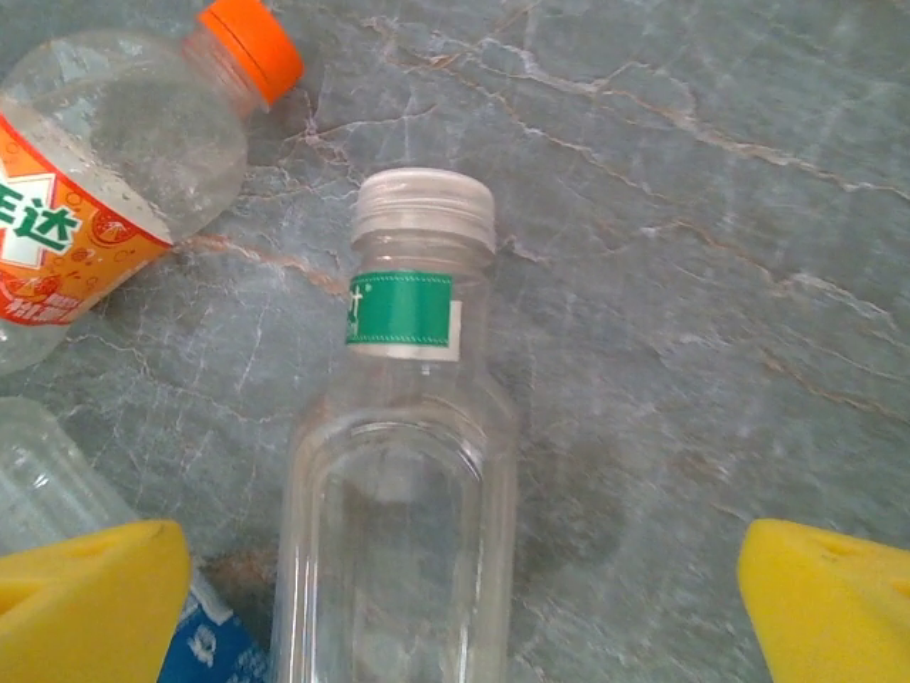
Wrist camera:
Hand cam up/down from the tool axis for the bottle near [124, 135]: up
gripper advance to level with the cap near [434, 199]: 0.08 metres
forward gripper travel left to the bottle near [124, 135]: 0.09 metres
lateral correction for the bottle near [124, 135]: left
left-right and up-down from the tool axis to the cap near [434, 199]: 0.01 metres to the left and 0.04 metres up
